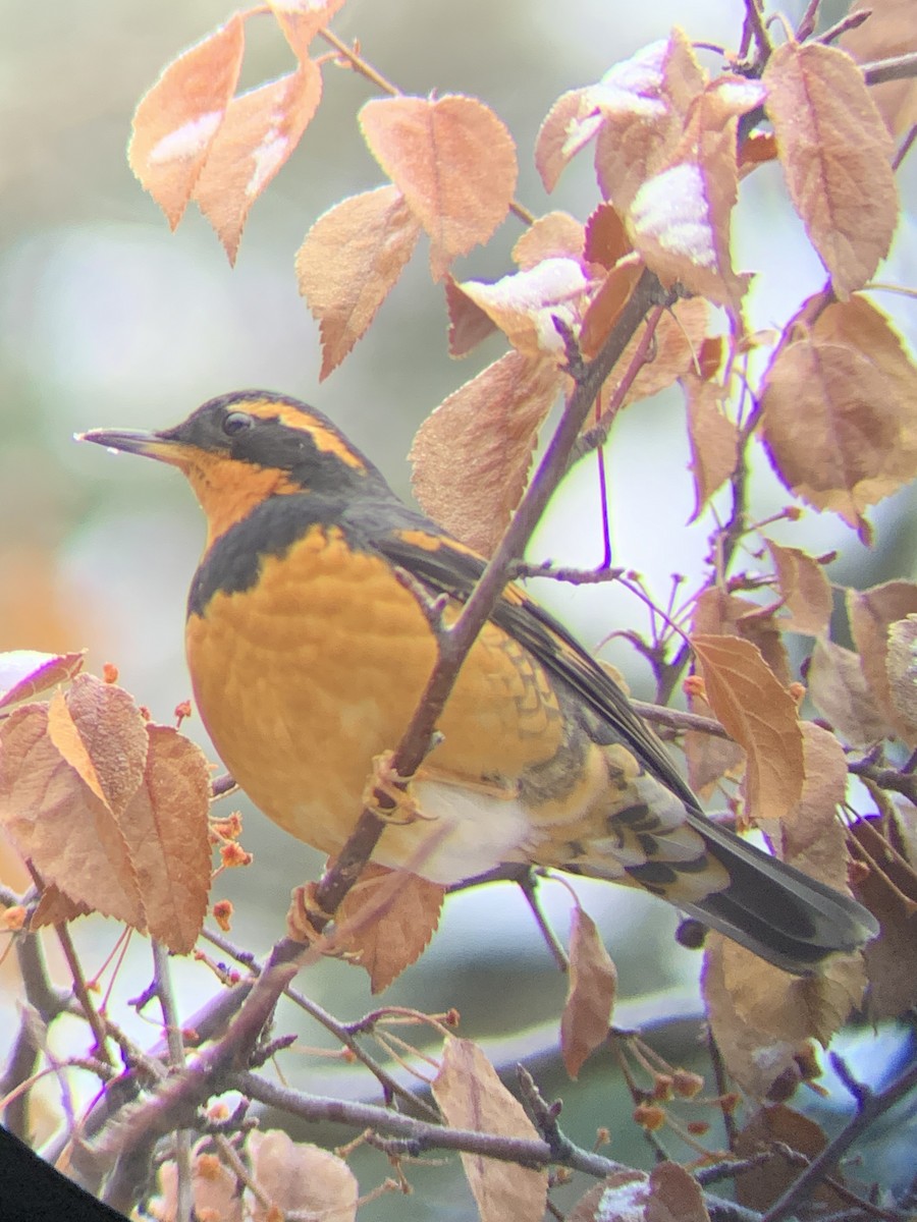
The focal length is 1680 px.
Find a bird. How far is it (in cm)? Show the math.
Pixel: (367, 671)
Edge pixels: (86, 433), (813, 970)
Size in pixels = √((813 − 86)² + (970 − 433)²) = 904 px
Actual size ≈ 22.8 cm
Depth = focal length × actual size / size in pixels = 1680 × 22.8 / 904 = 42.4 cm
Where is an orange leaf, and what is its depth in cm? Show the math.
Pixel: (833, 159)
Edge pixels: (802, 44), (866, 281)
Size in pixels = √((866 − 802)² + (281 − 44)²) = 245 px
Actual size ≈ 4.9 cm
Depth = focal length × actual size / size in pixels = 1680 × 4.9 / 245 = 33.6 cm
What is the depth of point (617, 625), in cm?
42.9
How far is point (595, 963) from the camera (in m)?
0.403
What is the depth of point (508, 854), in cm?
41.9
